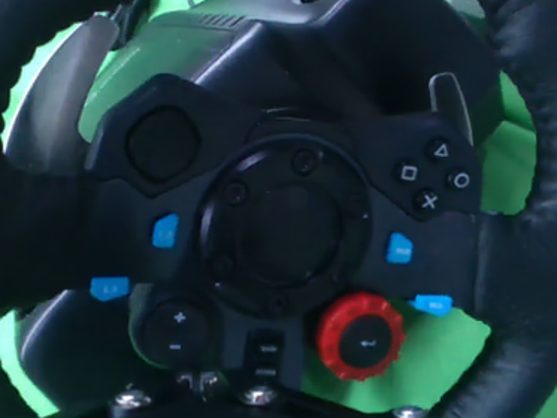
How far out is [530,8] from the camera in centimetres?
16.2

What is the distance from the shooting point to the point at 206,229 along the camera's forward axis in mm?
165

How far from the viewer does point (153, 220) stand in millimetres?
162

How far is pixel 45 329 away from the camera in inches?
8.92

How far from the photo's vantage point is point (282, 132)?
16.5 centimetres

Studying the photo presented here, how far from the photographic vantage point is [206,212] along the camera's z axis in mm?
165

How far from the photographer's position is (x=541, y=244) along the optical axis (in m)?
0.184

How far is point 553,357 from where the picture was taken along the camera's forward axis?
0.614 ft
